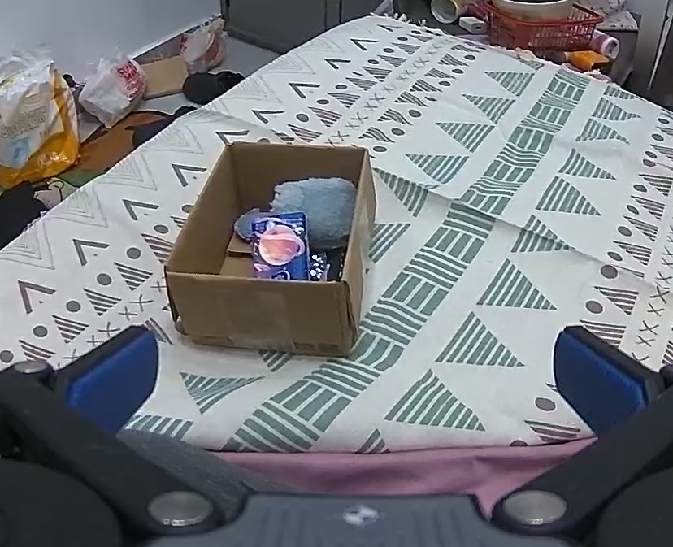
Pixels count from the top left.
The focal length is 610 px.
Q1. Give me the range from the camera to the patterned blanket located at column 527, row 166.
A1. From where the picture was taken, the patterned blanket located at column 527, row 166 is about 72.4 cm away.

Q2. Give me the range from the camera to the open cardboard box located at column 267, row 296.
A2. From where the picture was taken, the open cardboard box located at column 267, row 296 is about 48.7 cm away.

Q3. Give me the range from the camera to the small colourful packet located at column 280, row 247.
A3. From where the picture was taken, the small colourful packet located at column 280, row 247 is about 55.3 cm away.

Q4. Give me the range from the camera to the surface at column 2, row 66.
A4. From where the picture was taken, the surface at column 2, row 66 is about 126.5 cm away.

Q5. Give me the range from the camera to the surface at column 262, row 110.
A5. From where the picture was taken, the surface at column 262, row 110 is about 82.2 cm away.

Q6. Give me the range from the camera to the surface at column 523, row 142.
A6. From where the picture was taken, the surface at column 523, row 142 is about 76.0 cm away.

